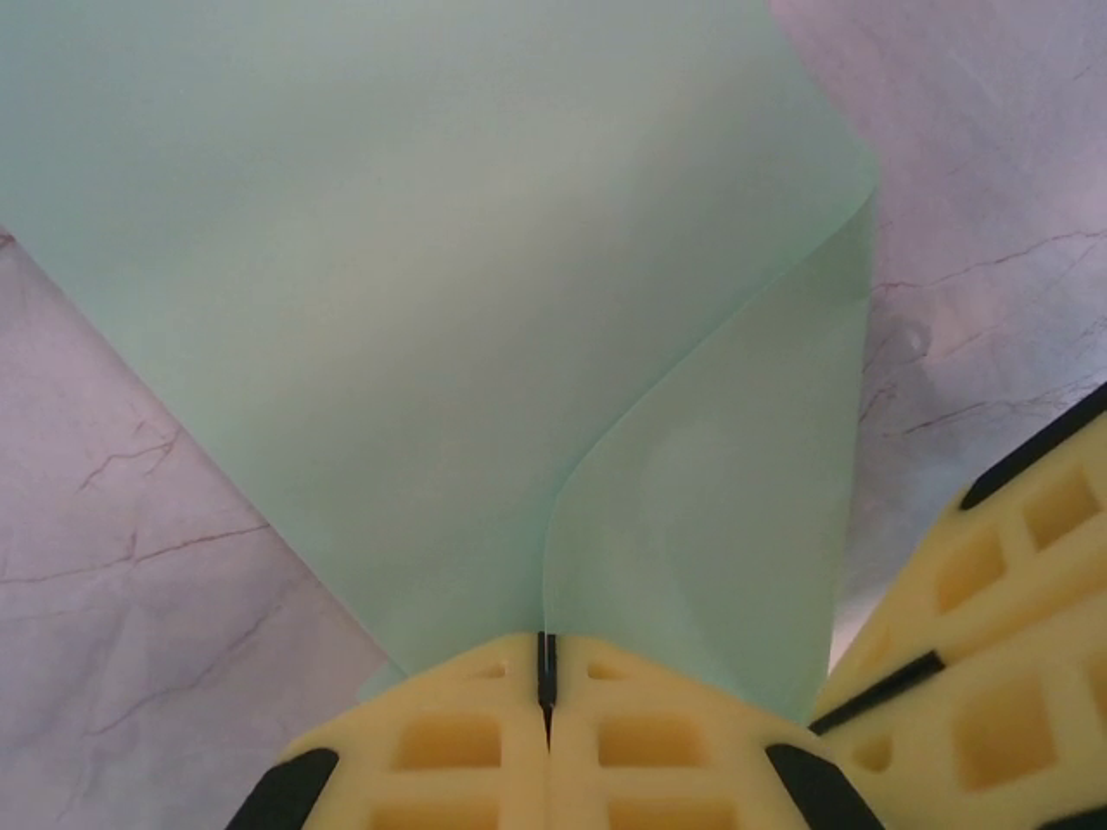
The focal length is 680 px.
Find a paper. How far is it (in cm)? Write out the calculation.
Location: (398, 242)
Opposite edges: (123, 355), (858, 355)
Apparent span = 858 - 123 = 735 px
Real span ~ 10.4 cm
Depth = focal length * real span / apparent span = 680 * 10.4 / 735 = 9.6 cm
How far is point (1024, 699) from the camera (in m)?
0.059
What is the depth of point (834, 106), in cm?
10.5
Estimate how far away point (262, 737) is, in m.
0.087
